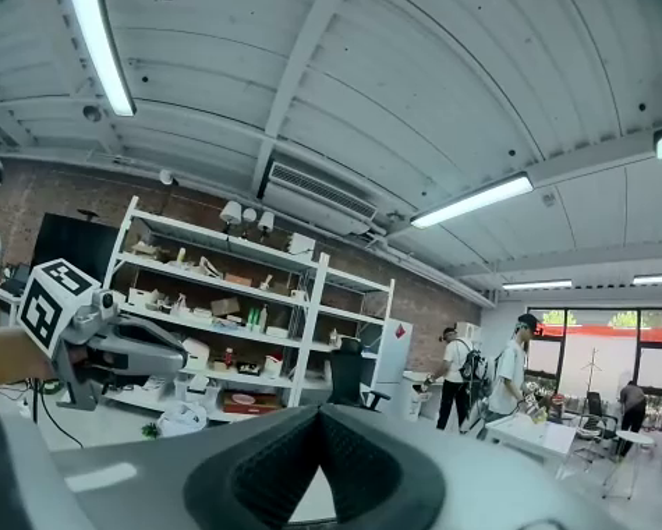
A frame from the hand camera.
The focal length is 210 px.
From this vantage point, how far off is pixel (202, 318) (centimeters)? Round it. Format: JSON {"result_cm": 163}
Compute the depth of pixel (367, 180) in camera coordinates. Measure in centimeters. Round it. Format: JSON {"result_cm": 230}
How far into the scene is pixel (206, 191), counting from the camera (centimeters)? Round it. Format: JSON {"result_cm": 239}
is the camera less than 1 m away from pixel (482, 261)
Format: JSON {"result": false}
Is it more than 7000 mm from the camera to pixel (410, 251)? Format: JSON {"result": false}
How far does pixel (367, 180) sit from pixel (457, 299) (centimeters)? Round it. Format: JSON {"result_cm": 348}
